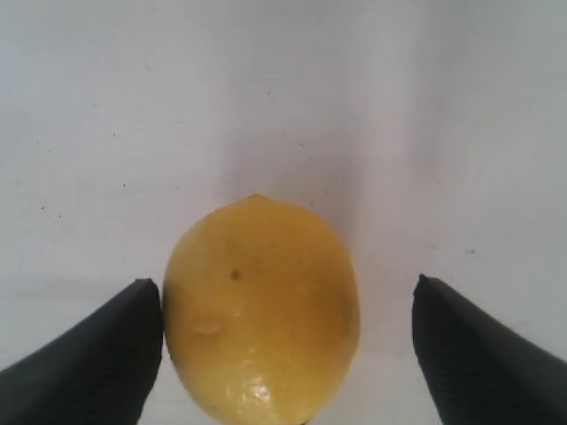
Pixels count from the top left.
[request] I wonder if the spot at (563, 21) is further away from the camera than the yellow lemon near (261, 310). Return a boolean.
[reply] True
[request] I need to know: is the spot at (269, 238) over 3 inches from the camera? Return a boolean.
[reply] True
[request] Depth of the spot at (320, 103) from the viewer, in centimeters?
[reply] The spot at (320, 103) sits about 16.4 centimeters away.
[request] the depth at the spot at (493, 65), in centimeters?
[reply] About 15.2 centimeters from the camera.
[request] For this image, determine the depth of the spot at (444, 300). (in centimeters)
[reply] Roughly 10.1 centimeters from the viewpoint.
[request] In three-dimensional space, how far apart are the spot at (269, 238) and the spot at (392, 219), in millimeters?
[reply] 60 millimeters or so.
